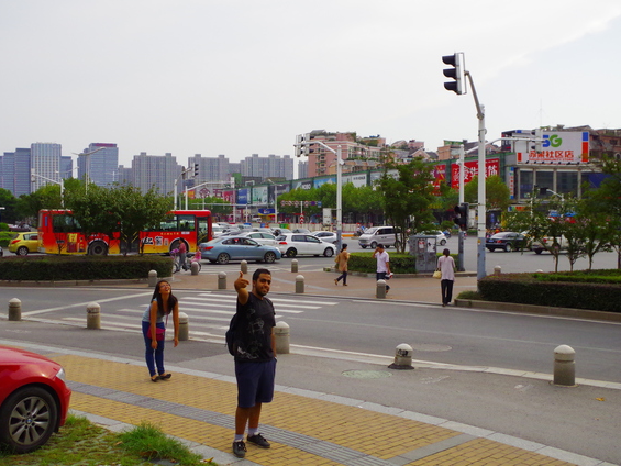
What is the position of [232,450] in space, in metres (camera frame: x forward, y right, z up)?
(6.15, -0.72, -2.01)

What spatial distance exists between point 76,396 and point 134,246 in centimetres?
2774

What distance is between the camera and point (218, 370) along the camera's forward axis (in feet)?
34.4

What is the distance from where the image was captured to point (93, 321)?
15445 millimetres

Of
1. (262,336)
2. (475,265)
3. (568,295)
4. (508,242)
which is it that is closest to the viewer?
(262,336)

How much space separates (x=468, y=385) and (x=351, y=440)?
11.6ft

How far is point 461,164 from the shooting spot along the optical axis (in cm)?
3305

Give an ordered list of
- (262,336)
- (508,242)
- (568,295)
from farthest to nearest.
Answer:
(508,242) > (568,295) > (262,336)

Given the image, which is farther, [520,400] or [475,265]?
[475,265]

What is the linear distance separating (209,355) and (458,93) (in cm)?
884

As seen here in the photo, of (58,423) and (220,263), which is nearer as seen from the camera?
(58,423)

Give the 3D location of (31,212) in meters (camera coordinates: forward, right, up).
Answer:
(72.58, -30.74, 2.24)

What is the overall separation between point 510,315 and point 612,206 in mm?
4784

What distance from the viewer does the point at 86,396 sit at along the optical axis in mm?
8298

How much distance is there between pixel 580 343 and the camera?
13642mm

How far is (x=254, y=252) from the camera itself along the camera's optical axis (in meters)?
36.9

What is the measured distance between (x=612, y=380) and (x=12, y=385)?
340 inches

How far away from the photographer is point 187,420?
7191 mm

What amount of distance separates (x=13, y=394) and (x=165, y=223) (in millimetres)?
35570

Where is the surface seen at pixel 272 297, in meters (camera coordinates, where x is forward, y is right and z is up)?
(21.98, -1.27, -2.13)

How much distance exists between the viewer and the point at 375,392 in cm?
894

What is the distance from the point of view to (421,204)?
3104cm
